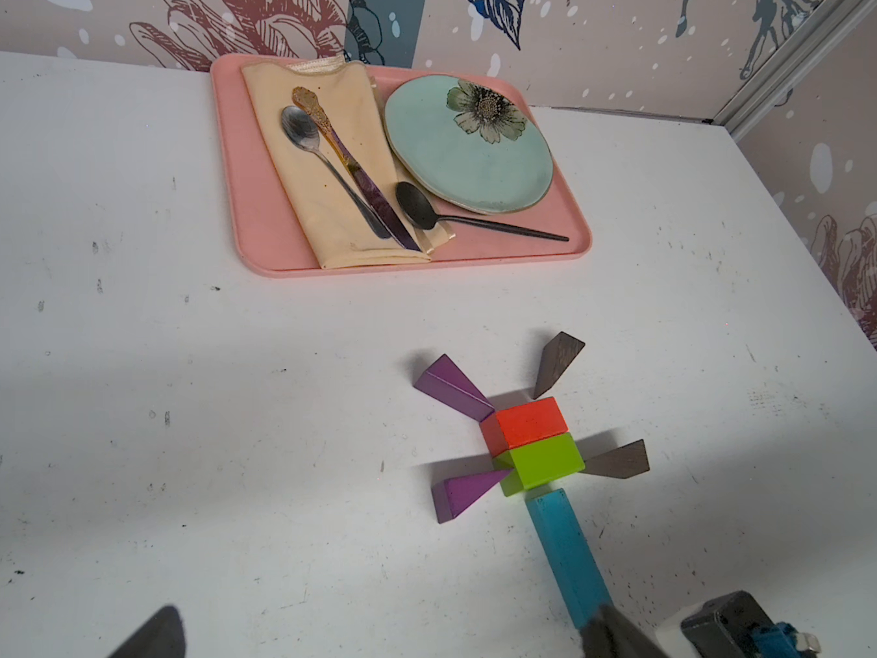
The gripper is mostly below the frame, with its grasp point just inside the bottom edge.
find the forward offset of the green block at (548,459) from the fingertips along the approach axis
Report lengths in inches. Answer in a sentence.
In the gripper's forward direction, the gap from the tips to the green block at (548,459) measures 8.5 in.
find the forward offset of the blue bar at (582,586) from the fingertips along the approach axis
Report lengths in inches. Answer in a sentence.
In the gripper's forward direction, the gap from the tips to the blue bar at (582,586) measures 6.3 in.
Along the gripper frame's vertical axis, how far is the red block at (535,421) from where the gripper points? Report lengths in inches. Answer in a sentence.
The up/down move of the end effector in its own frame that lines it up with the red block at (535,421) is 4.0 in down.
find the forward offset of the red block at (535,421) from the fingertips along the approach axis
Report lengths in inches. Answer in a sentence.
In the gripper's forward direction, the gap from the tips to the red block at (535,421) measures 9.3 in.
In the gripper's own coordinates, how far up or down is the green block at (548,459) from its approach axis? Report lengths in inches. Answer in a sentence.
The up/down move of the end effector in its own frame that lines it up with the green block at (548,459) is 4.7 in down.
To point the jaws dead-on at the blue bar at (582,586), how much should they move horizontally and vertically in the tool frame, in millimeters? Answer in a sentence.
The in-plane displacement from the gripper axis to the blue bar at (582,586) amounts to 146 mm to the right and 186 mm down.
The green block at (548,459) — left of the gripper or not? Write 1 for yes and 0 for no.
0
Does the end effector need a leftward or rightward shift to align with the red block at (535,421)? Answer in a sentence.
The red block at (535,421) is positioned to the gripper's right.
